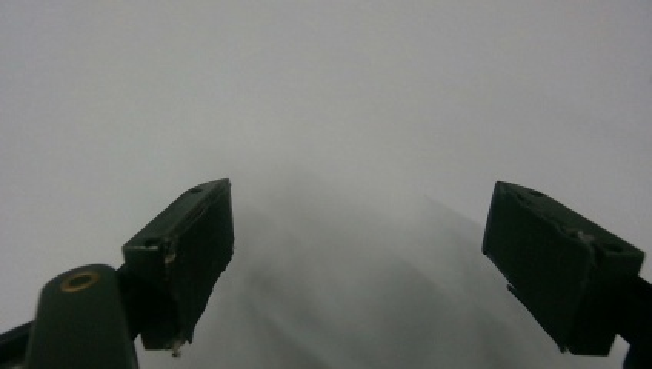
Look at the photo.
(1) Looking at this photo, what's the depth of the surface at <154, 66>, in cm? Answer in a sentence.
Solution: The z-distance from the camera to the surface at <154, 66> is 18.6cm.
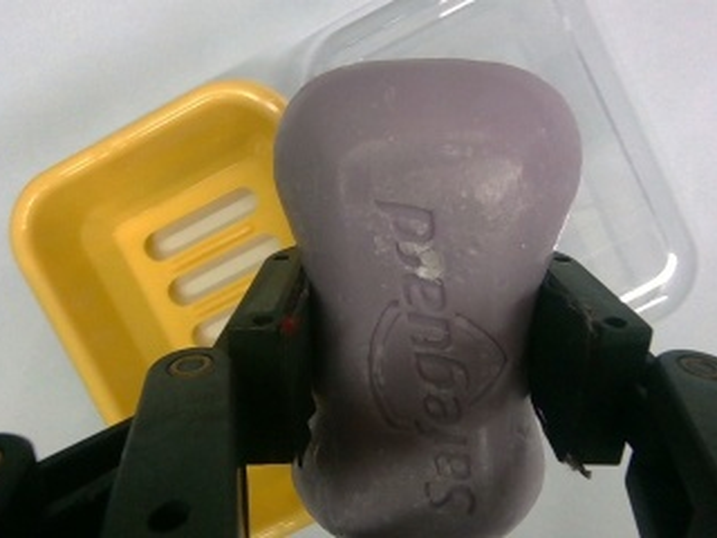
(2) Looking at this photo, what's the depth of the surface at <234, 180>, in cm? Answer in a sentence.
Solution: The z-distance from the camera to the surface at <234, 180> is 16.6cm.
